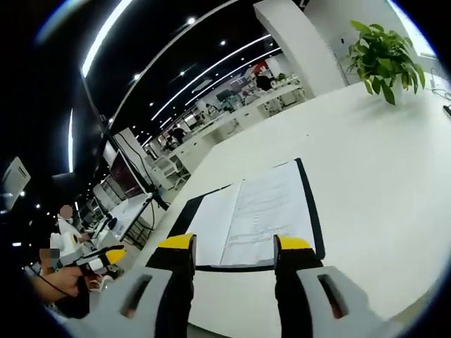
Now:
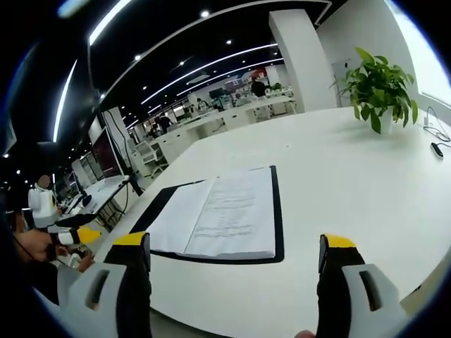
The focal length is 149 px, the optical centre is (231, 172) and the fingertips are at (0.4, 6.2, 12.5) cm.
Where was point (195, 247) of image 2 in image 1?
[231, 257]
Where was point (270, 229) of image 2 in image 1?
[307, 226]
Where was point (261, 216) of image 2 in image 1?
[296, 214]
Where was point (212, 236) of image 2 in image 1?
[248, 243]
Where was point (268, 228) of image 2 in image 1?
[305, 226]
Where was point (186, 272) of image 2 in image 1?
[224, 284]
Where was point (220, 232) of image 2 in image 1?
[256, 238]
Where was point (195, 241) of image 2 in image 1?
[230, 251]
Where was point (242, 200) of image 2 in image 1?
[273, 200]
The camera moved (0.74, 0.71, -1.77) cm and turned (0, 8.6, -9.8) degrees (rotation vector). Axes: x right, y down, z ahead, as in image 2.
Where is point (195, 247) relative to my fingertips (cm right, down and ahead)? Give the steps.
Match in image 1: (231, 257)
Lens distortion: too large to triangulate
Depth by eye: about 27.5 cm
Right of the camera: about -7.5 cm
Down from the camera: about 15.7 cm
Offset = (right, down, depth) - fingertips = (-7.5, 15.7, 27.5) - (0.4, 6.2, 12.5) = (-7.9, 9.5, 15.0) cm
Between the fingers? no
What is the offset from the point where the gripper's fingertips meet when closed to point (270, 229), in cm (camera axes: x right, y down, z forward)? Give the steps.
Match in image 1: (307, 226)
Lens distortion: too large to triangulate
Depth by eye: about 25.9 cm
Right of the camera: about 7.3 cm
Down from the camera: about 10.8 cm
Offset = (right, down, depth) - fingertips = (7.3, 10.8, 25.9) - (0.4, 6.2, 12.5) = (6.9, 4.6, 13.4) cm
Between the fingers? no
